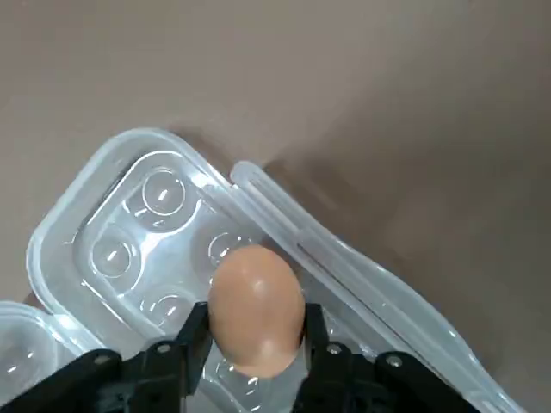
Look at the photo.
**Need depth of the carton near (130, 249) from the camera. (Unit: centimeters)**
18.3 cm

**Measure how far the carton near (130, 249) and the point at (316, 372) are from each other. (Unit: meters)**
0.132 m

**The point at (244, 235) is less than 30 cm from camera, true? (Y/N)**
Y

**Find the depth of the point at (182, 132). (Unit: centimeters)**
17.5 cm

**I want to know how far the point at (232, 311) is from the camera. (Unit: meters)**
0.131 m

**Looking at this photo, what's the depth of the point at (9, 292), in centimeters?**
19.0 cm

